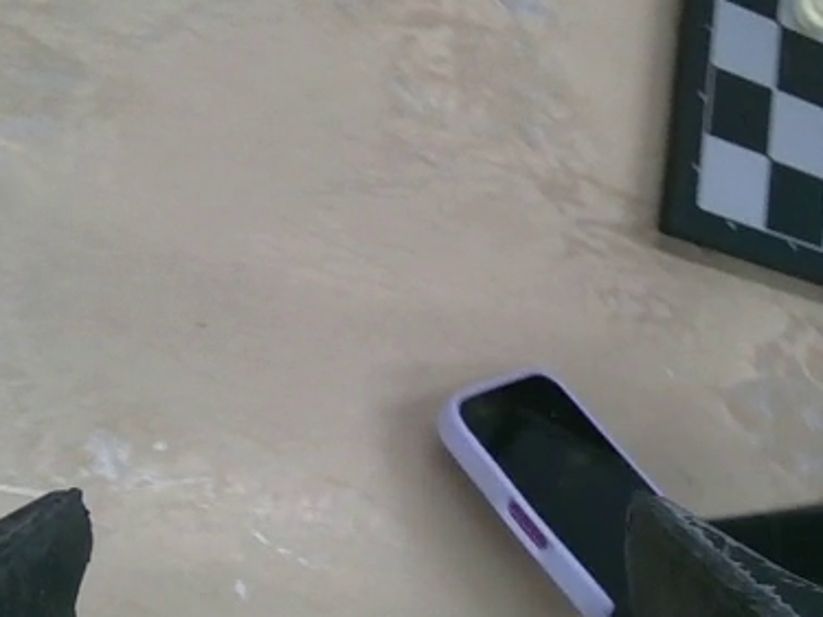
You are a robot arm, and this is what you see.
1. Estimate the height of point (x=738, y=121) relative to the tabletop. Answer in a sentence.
Measured up from the tabletop, point (x=738, y=121) is at 2.1 centimetres.
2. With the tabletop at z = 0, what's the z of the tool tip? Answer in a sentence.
The fingertips are 20.0 centimetres off the tabletop.
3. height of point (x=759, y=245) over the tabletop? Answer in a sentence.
Relative to the tabletop, the height of point (x=759, y=245) is 2.1 centimetres.
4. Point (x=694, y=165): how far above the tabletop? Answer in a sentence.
Relative to the tabletop, the height of point (x=694, y=165) is 2.1 centimetres.
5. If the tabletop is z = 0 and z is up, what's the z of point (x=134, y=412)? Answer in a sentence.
Point (x=134, y=412) is 0.0 centimetres above the tabletop.
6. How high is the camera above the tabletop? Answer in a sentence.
The lens's height over the tabletop is 34.3 centimetres.
